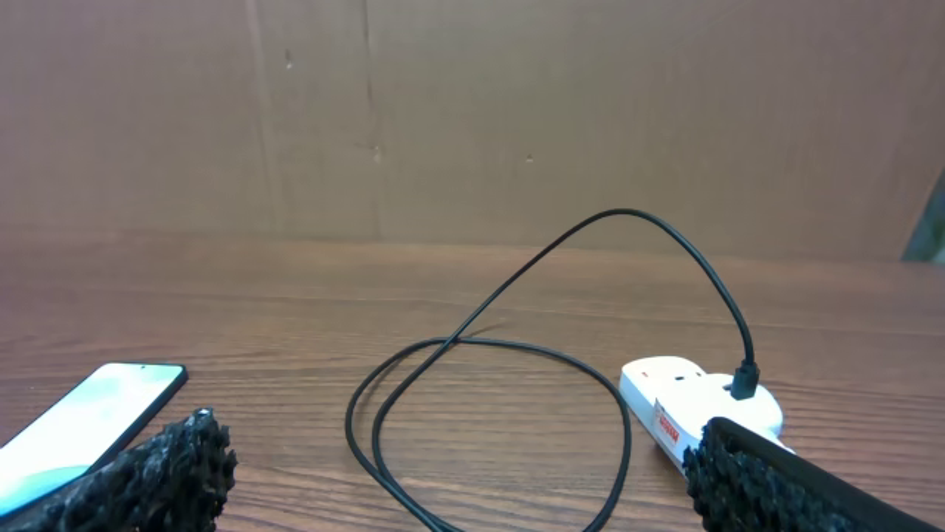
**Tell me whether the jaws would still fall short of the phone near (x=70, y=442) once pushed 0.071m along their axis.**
yes

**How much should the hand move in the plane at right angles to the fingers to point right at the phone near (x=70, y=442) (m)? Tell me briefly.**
0.270m left and 0.171m down, roughly.

